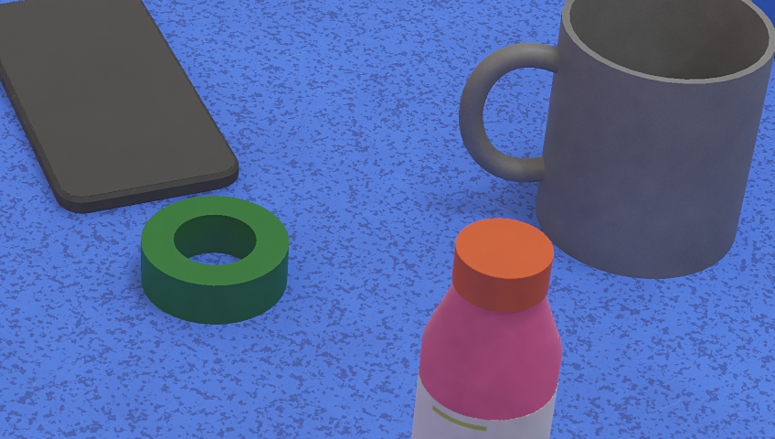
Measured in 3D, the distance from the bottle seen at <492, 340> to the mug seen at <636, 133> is 7.2 inches.
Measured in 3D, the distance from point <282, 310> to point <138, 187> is 3.5 inches.
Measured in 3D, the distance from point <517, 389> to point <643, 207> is 7.4 inches.
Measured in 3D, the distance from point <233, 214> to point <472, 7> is 9.0 inches.
